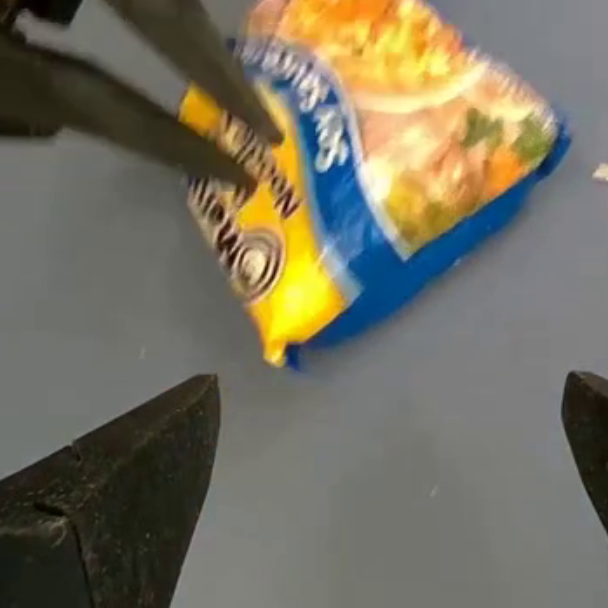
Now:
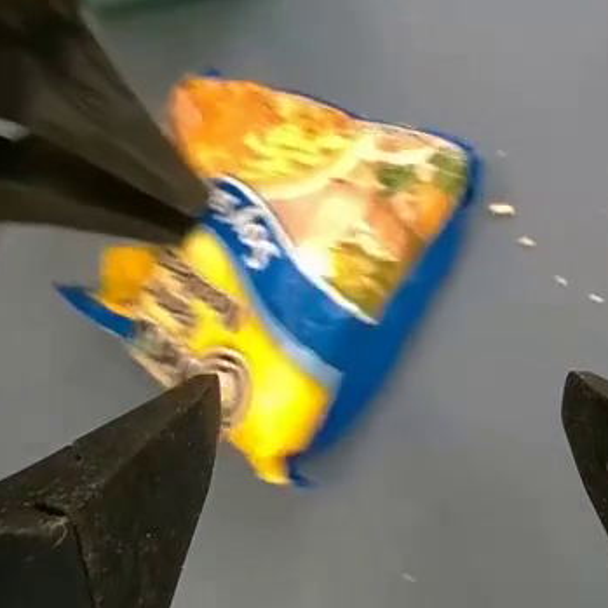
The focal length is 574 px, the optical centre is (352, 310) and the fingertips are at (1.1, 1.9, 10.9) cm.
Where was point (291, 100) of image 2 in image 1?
[415, 5]
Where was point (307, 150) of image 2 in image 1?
[410, 66]
